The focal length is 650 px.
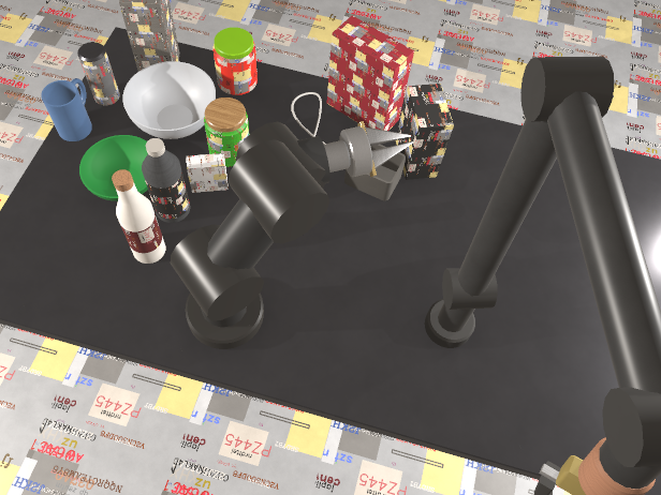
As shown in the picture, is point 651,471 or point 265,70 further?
point 265,70

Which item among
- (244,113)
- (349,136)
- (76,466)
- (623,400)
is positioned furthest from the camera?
(76,466)

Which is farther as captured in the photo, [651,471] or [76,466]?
[76,466]

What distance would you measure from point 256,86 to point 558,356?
0.828m

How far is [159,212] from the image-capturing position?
48.08 inches

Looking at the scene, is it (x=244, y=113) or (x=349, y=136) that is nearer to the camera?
(x=349, y=136)

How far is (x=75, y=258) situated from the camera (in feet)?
3.923

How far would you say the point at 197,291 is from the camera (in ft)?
3.189

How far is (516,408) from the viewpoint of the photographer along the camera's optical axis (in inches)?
43.51

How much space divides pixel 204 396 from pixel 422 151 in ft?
3.162

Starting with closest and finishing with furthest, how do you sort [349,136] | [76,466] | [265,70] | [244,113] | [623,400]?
[623,400] < [349,136] < [244,113] < [265,70] < [76,466]

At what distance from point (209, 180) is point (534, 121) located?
71.5 cm

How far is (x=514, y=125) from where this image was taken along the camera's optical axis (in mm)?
1409

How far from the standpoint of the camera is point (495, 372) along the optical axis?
1135 mm

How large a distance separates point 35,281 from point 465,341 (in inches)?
30.35

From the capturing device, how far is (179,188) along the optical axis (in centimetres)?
117.0

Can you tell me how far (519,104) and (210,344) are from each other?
1.699 metres

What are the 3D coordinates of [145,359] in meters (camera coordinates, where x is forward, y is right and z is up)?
(1.110, -0.315, -0.191)

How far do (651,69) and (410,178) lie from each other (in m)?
1.688

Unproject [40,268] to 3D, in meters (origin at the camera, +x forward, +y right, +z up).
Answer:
(1.182, -0.527, -0.038)

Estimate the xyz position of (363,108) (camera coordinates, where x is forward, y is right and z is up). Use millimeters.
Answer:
(1342, 67, 286)

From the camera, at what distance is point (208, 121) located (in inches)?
47.77

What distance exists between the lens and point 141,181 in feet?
4.202
